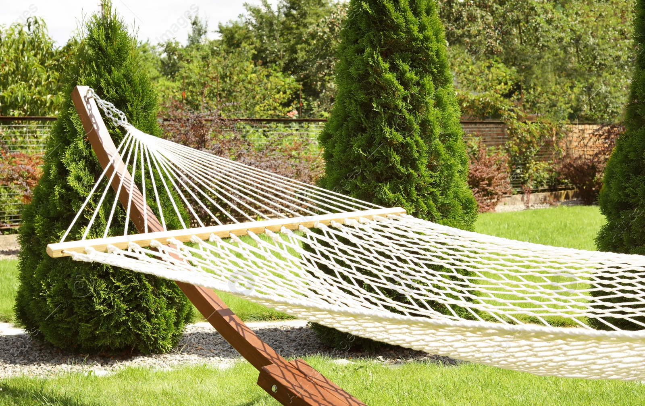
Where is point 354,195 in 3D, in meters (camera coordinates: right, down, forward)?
(0.18, -0.04, 3.07)

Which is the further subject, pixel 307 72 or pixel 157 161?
pixel 307 72

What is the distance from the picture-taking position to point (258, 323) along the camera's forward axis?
12.0ft

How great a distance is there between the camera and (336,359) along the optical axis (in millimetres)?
2986

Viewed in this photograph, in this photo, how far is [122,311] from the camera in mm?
2799

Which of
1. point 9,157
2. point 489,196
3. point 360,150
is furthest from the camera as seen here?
point 489,196

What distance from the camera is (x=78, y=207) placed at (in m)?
2.87

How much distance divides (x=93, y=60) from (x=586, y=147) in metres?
10.1

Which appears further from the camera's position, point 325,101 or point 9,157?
point 325,101

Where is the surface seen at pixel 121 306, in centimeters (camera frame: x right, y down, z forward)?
(-105, 54, 279)

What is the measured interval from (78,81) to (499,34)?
12.9 metres

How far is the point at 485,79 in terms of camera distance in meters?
12.1

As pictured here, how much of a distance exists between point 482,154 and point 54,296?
7235 millimetres

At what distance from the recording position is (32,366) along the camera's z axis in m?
2.85

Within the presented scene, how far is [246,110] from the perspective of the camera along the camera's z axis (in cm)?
1185

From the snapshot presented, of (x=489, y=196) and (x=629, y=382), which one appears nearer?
(x=629, y=382)

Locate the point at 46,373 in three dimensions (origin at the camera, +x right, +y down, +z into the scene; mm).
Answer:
(-1412, 871, 2727)

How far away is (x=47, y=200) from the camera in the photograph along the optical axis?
9.62ft

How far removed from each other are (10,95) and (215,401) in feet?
22.5

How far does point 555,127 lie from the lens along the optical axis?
400 inches

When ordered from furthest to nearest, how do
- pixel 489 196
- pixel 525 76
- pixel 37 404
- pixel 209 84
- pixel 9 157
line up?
1. pixel 525 76
2. pixel 209 84
3. pixel 489 196
4. pixel 9 157
5. pixel 37 404

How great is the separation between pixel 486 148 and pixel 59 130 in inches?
302

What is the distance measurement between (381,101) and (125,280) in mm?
1705
